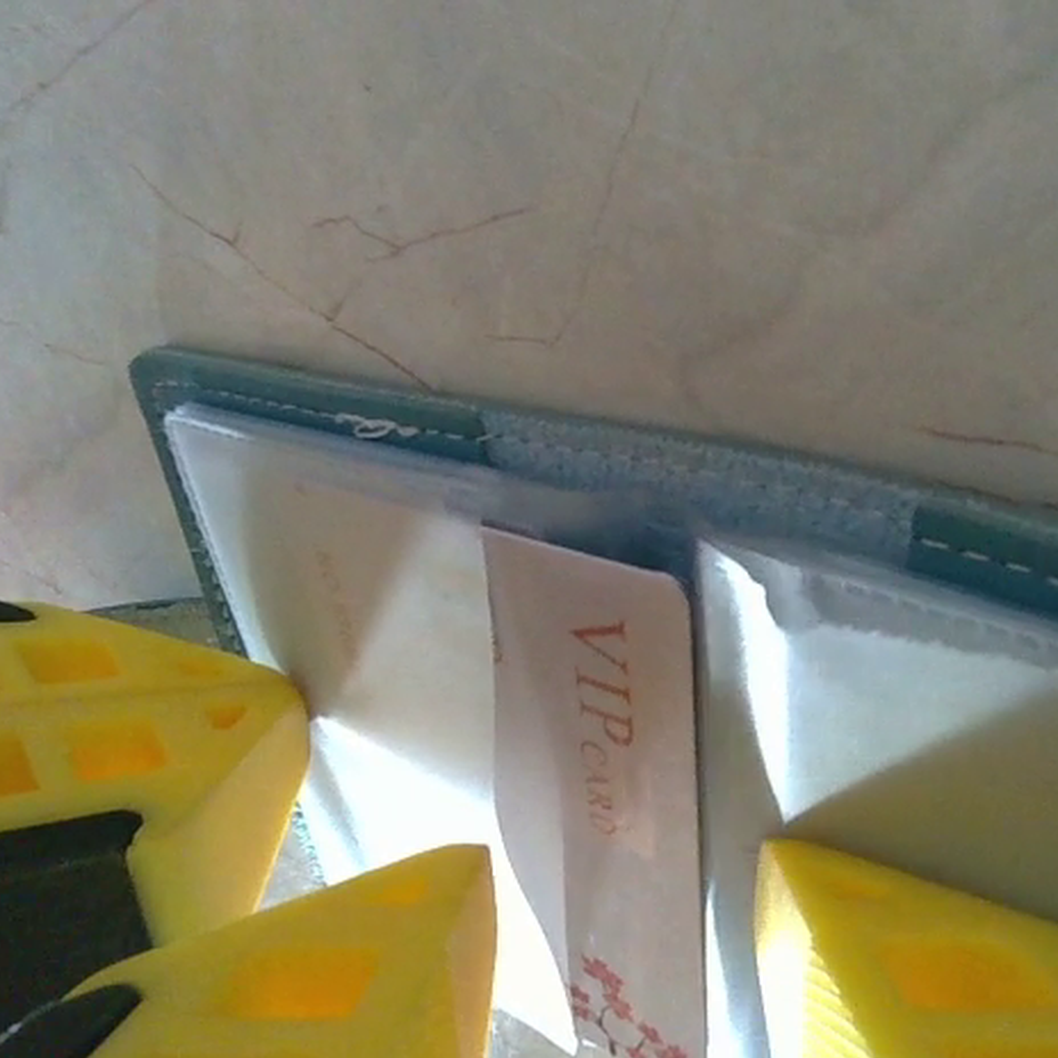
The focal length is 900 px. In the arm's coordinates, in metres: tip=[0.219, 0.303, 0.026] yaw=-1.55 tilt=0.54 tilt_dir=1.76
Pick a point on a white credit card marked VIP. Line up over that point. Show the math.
White credit card marked VIP: pixel (609, 755)
Where the gripper would land: (656, 841)
Error right in the image ≈ -0.005 m
Error up in the image ≈ 0.009 m
Image right, in the arm's axes = (cos(yaw), sin(yaw)) = (cos(-1.55), sin(-1.55)) = (0.021, -1.000)
Image up, in the arm's axes = (-sin(yaw), cos(yaw)) = (1.000, 0.021)
Move = error right · image right + error up · image up = -0.005 · (0.021, -1.000) + 0.009 · (1.000, 0.021) = (0.009, 0.005) m
New position = tip + move = (0.219, 0.303) + (0.009, 0.005) = (0.228, 0.308) m
Distance to move = √(0.009² + 0.005²) = 0.010 m
Lined up before the move (within 0.02 m)? 0.010 < 0.02, so yes
